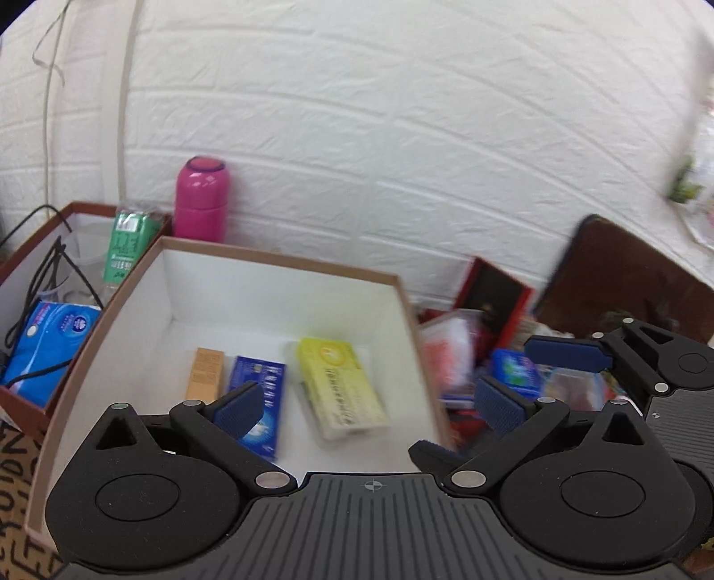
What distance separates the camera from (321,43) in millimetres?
266

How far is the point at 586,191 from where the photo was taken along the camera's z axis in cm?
39.1

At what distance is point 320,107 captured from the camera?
1.022ft

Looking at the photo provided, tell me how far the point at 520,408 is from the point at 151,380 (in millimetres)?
339

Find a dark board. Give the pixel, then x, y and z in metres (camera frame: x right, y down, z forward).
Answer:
(625, 277), at (0.457, -0.048, 0.471)

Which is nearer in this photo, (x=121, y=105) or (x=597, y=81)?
(x=121, y=105)

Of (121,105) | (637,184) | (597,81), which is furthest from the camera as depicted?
(637,184)

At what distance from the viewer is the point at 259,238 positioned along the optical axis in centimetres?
40.3

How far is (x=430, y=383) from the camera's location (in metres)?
0.25

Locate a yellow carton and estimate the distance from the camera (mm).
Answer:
(342,388), 327 mm

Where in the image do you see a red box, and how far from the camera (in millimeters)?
[491, 290], 411 millimeters

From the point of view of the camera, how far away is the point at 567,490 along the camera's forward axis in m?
0.05

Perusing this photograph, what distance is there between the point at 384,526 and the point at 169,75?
428mm

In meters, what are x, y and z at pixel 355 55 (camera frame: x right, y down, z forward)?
(-0.016, -0.260, 0.277)

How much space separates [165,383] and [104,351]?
10.5 cm

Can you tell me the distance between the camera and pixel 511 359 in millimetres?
327

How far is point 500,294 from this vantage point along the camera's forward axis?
1.292 feet

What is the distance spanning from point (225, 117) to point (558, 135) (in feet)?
1.33

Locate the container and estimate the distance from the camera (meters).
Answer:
(393, 286), 0.356 meters

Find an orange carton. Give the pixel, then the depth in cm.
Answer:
(205, 375), 29.3 cm

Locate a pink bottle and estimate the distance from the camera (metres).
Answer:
(203, 199), 0.302 metres

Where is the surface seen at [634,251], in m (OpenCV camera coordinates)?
(0.457, -0.090, 0.439)

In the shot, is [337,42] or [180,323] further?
[180,323]
